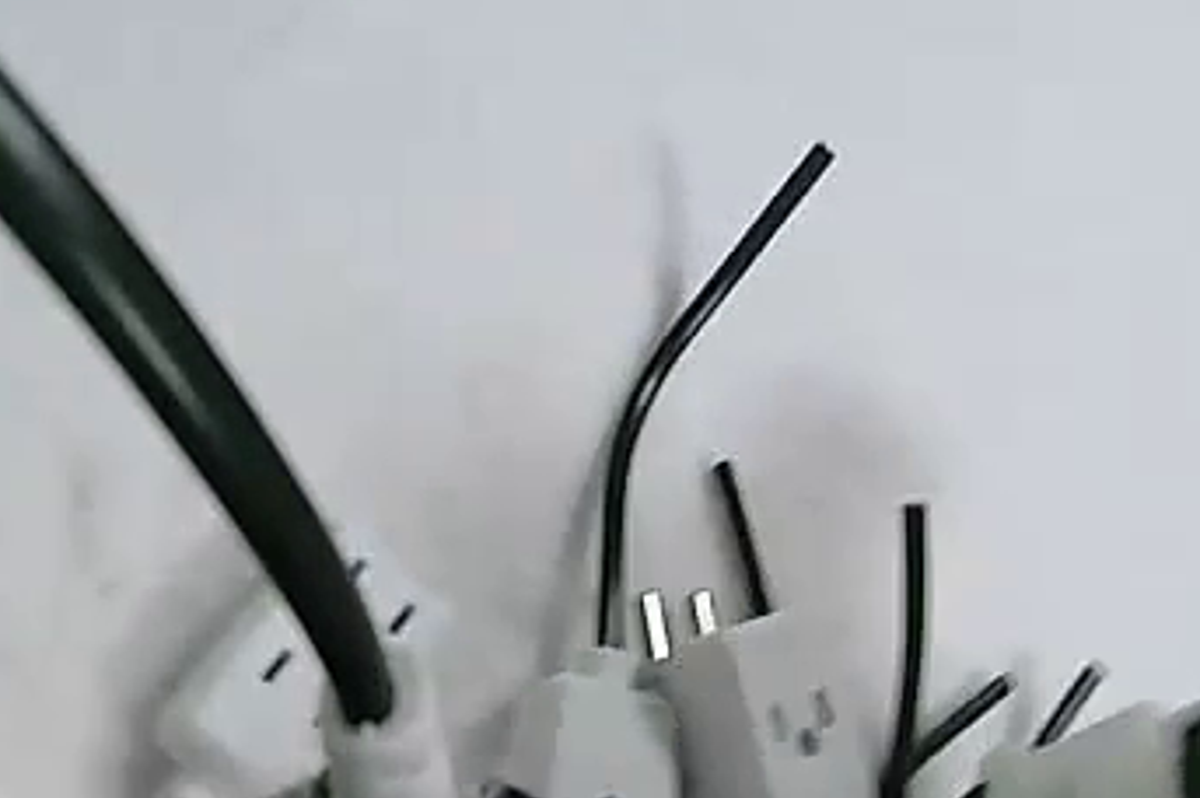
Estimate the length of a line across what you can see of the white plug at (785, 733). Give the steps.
Physical span ≈ 3.5 cm
Edge pixels: (681, 756), (856, 719)
Span in the image = √((856 - 681)² + (756 - 719)²) = 179 px
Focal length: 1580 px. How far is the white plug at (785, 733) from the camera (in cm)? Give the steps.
Depth = focal length · physical span / span in the image = 1580 · 3.5 / 179 = 30.9 cm
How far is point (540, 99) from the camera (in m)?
0.358
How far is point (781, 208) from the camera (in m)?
0.373
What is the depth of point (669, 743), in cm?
30.0
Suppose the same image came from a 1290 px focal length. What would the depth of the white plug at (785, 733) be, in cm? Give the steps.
Depth = focal length · physical span / span in the image = 1290 · 3.5 / 179 = 25.2 cm
